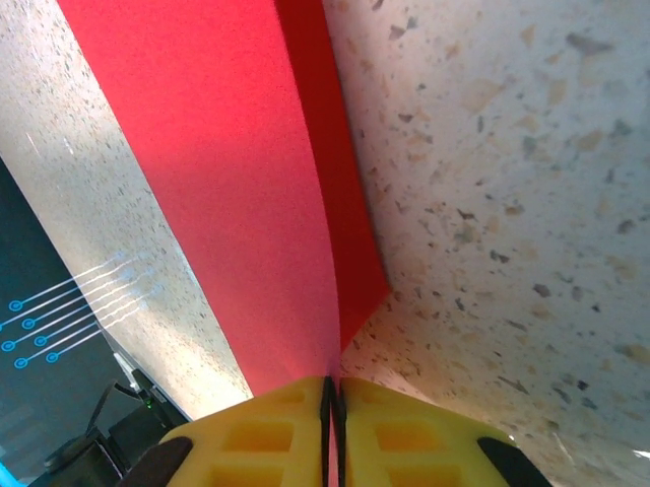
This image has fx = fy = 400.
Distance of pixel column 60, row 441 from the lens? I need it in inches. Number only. 27.8
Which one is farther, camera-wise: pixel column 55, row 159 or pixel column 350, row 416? pixel column 55, row 159
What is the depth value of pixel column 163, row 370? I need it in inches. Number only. 15.6
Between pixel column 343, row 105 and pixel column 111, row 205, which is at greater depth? pixel column 111, row 205
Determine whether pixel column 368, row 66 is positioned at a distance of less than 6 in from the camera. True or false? true
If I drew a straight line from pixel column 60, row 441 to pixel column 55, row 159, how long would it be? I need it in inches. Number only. 25.7
